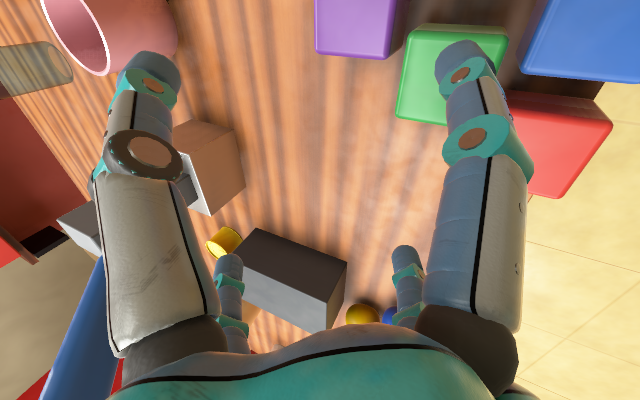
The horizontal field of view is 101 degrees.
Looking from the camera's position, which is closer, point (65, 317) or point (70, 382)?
point (70, 382)

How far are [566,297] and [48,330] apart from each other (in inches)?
152.86

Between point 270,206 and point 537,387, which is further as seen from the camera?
point 537,387

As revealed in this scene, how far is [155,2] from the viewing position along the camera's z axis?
0.931ft

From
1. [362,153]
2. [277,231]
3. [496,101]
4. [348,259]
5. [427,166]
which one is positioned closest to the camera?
[496,101]

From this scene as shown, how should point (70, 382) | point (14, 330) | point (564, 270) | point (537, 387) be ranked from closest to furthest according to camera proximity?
1. point (70, 382)
2. point (564, 270)
3. point (537, 387)
4. point (14, 330)

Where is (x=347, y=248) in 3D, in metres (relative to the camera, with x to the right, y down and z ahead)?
(0.042, 0.074, 0.405)

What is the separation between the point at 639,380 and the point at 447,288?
221.0 cm

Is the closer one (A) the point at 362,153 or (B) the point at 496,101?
(B) the point at 496,101

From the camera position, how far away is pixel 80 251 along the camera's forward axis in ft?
8.14

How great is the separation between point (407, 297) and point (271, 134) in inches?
10.80

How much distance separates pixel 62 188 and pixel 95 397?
1930 millimetres

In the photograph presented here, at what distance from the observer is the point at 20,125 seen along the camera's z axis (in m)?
1.31

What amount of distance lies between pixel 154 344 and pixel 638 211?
143.9 cm

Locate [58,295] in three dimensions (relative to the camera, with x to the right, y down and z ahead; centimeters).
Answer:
(-237.9, 86.9, 241.7)

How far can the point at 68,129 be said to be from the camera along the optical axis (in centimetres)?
60.0

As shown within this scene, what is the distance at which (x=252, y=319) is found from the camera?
0.59 m

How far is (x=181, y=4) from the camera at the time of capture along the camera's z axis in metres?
0.29

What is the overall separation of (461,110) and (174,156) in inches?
2.85

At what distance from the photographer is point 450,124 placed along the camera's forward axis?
7.1cm

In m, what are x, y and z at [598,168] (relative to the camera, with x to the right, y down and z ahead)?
(0.950, -0.107, 0.906)

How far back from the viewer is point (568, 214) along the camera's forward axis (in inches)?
40.59

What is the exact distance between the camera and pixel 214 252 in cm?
53.2
